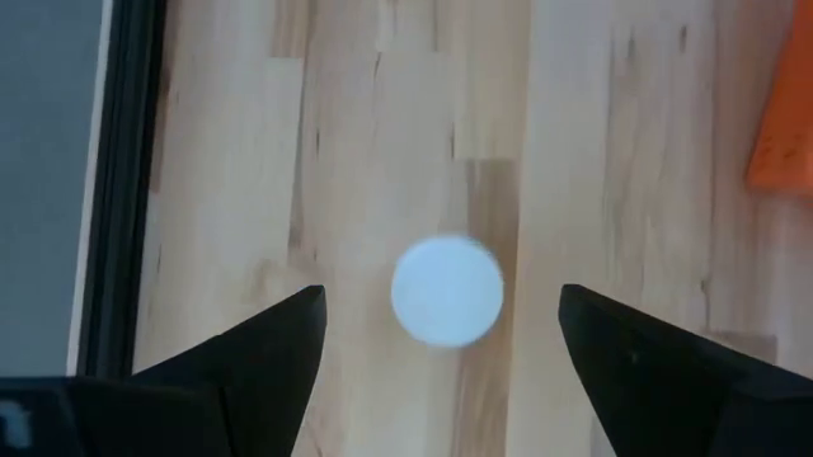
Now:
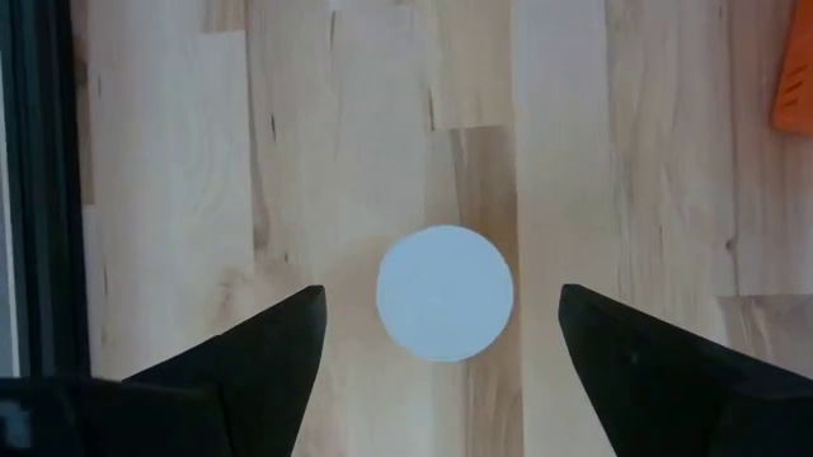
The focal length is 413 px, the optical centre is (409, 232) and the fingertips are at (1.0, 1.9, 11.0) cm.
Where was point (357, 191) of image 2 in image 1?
[382, 204]
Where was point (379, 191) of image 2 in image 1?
[401, 206]
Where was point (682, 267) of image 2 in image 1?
[660, 300]
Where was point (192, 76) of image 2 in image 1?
[255, 92]
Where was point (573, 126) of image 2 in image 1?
[573, 167]
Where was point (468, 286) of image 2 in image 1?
[468, 288]
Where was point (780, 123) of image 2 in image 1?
[755, 182]
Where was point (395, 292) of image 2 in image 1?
[409, 287]
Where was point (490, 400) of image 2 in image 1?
[479, 402]
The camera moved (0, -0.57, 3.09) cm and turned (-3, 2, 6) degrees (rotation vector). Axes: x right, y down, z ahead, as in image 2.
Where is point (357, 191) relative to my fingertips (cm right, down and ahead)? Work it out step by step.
In image 1: (382, 204)
Lens distortion: small
Corrected for the turn = (382, 204) rotated by (3, -2, -6) degrees = (363, 186)
Shift in x = 363 - 357 = 6 px, too small to triangulate
Depth by eye: about 20.3 cm
Right of the camera = (x - centre x) * depth / focal length = (357 - 409) * 20.3 / 413 = -2.6 cm
Down from the camera = (y - centre y) * depth / focal length = (191 - 232) * 20.3 / 413 = -2.0 cm
Offset = (right, down, depth) - fingertips = (-2.6, -2.0, 20.3) - (1.0, 1.9, 11.0) = (-3.6, -3.9, 9.3) cm
Between the fingers? no
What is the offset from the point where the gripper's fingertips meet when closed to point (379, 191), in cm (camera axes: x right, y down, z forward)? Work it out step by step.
In image 1: (401, 206)
Lens distortion: small
Corrected for the turn = (401, 206) rotated by (3, -2, -6) degrees = (383, 186)
Shift in y = 186 - 191 = -5 px, too small to triangulate
Depth by eye: about 20.2 cm
Right of the camera = (x - centre x) * depth / focal length = (379 - 409) * 20.2 / 413 = -1.5 cm
Down from the camera = (y - centre y) * depth / focal length = (191 - 232) * 20.2 / 413 = -2.0 cm
Offset = (right, down, depth) - fingertips = (-1.5, -2.0, 20.2) - (1.0, 1.9, 11.0) = (-2.5, -3.9, 9.2) cm
Between the fingers? no
